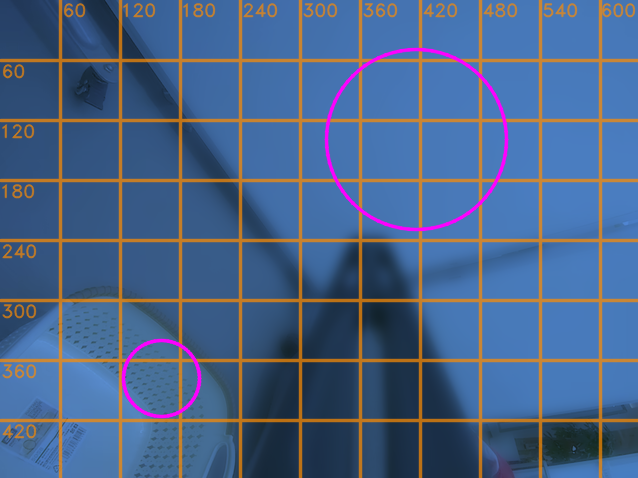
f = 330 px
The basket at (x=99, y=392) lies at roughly 0.49 m from the camera.
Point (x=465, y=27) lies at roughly 0.53 m from the camera.
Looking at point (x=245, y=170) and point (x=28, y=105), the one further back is point (x=245, y=170).
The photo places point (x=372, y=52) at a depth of 0.58 m.
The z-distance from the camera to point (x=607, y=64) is 0.52 m.
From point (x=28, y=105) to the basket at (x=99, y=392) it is 0.44 m.
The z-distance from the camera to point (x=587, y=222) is 0.73 m.
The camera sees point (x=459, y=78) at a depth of 0.59 m.
